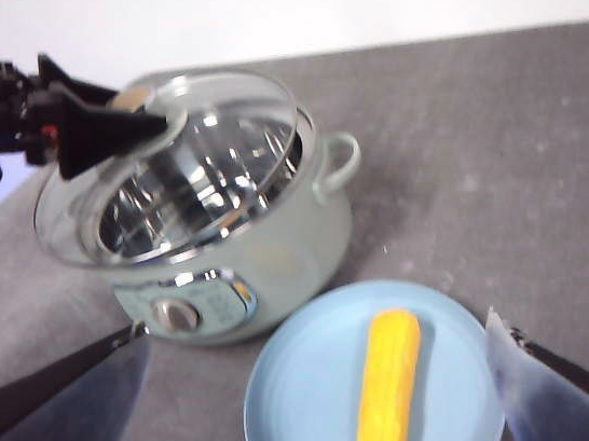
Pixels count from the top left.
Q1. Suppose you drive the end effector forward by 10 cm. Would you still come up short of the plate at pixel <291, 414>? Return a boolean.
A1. True

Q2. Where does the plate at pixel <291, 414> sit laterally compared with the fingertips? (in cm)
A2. left: 2.3

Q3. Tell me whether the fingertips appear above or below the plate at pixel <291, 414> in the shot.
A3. Above

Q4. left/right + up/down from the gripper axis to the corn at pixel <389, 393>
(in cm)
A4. right: 4.9, then down: 15.2

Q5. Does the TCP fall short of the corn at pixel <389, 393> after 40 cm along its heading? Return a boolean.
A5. False

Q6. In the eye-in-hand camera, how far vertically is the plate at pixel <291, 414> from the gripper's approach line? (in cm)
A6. down: 20.1

